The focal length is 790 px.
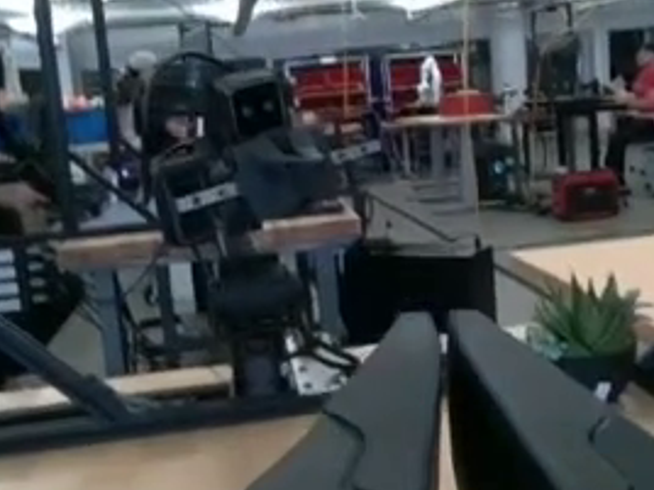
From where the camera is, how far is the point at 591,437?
0.225ft

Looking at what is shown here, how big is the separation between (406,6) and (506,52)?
77.5 centimetres

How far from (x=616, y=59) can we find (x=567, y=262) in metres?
4.591

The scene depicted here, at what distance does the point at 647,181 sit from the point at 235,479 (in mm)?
5122

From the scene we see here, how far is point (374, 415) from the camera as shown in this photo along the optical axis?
0.073 m

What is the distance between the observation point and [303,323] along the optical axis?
2.582 ft

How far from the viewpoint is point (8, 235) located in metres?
2.209

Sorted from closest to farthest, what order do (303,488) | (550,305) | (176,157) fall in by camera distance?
(303,488)
(176,157)
(550,305)

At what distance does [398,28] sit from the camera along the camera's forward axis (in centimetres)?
546.5

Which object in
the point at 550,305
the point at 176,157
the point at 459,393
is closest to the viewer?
the point at 459,393

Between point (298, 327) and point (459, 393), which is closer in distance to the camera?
point (459, 393)

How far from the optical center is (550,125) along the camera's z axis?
17.584 ft

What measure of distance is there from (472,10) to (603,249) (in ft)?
14.747

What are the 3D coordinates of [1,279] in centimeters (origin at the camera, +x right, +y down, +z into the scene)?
(-87.6, 9.1, 216.6)

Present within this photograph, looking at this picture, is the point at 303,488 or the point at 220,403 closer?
the point at 303,488

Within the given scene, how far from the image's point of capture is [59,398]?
0.857 m

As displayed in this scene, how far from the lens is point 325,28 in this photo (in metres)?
5.432

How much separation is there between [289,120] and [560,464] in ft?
1.868

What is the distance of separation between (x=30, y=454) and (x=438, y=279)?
2160 millimetres

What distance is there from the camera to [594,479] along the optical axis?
6.2 centimetres

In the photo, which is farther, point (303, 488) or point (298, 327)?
point (298, 327)

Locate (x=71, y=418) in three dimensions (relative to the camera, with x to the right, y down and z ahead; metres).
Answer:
(-0.249, 0.169, 0.786)

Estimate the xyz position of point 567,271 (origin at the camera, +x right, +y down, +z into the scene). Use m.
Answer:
(0.351, 0.039, 1.133)
